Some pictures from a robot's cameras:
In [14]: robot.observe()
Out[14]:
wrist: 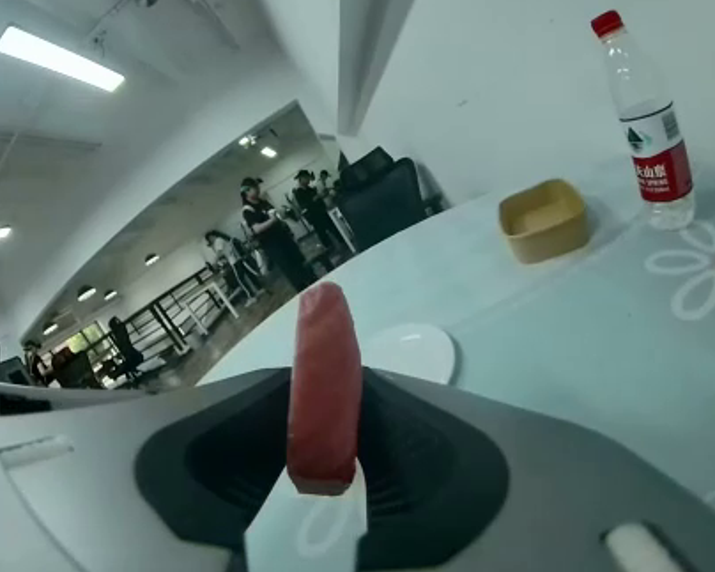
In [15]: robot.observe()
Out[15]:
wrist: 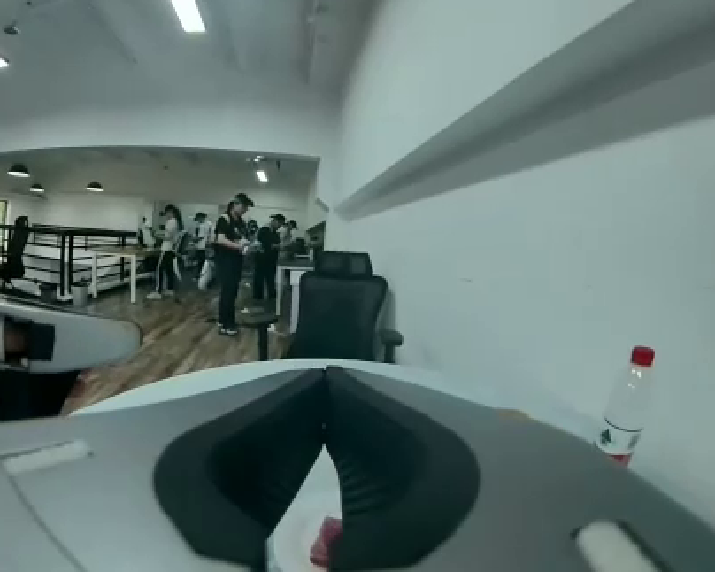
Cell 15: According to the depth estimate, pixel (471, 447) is 6.3 centimeters from the camera.
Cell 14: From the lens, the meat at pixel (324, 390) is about 8.8 centimeters away.
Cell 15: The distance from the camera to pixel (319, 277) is 137.8 centimeters.
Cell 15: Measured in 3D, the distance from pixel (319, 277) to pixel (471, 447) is 133.7 centimeters.
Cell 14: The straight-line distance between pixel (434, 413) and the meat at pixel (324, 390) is 3.6 centimeters.
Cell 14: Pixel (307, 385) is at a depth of 8.9 centimeters.
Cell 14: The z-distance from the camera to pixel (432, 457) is 6.9 centimeters.
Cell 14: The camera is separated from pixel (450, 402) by 7.6 centimeters.
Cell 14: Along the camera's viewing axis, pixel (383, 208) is 133.2 centimeters out.
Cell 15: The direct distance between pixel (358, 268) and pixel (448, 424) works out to 132.4 centimeters.
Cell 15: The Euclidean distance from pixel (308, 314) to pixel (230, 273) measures 140.0 centimeters.
